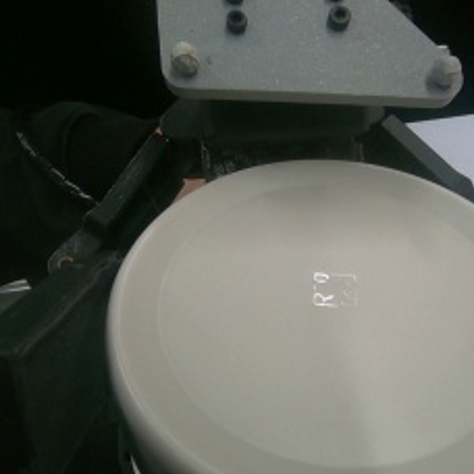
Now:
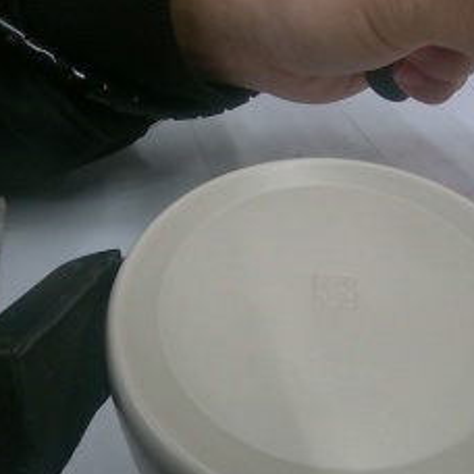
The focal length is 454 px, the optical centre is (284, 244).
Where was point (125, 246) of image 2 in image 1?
hidden
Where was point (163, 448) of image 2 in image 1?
on the gripper
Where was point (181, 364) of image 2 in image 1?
moved
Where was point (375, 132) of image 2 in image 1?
hidden
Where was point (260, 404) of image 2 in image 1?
moved
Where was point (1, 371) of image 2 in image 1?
on the gripper
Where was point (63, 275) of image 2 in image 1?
on the gripper
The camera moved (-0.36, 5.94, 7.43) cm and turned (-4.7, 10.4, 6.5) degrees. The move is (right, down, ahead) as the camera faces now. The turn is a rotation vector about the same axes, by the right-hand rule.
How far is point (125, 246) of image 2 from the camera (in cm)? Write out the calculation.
In image 1: hidden, so can't triangulate
Estimated depth ≈ 20.9 cm
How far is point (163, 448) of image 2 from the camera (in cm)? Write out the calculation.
In image 1: it moves with the camera, so can't triangulate
Estimated depth ≈ 5.9 cm
